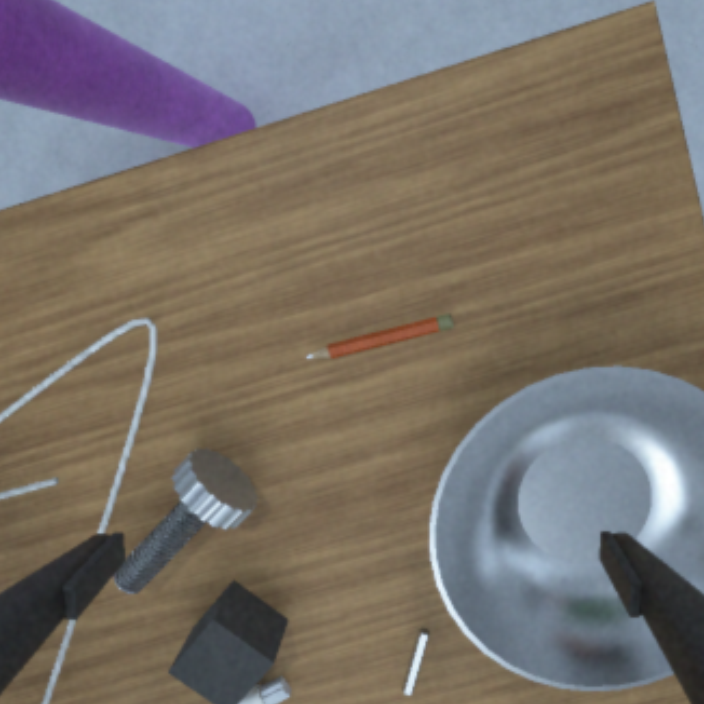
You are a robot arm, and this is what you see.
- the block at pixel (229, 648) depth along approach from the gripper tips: 0.230 metres
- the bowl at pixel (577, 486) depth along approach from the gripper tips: 0.265 metres
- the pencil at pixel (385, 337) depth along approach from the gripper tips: 0.262 metres
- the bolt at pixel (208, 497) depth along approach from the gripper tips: 0.225 metres
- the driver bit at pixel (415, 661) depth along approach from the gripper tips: 0.264 metres
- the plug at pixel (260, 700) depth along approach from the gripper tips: 0.261 metres
